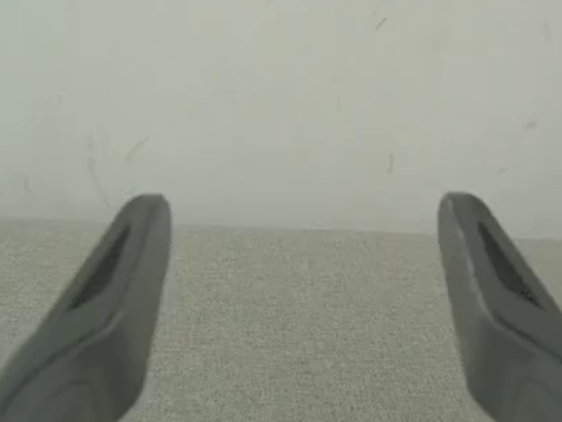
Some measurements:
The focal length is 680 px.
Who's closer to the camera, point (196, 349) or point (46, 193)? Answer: point (196, 349)
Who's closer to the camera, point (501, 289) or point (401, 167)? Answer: point (501, 289)
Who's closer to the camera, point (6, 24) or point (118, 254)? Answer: point (118, 254)
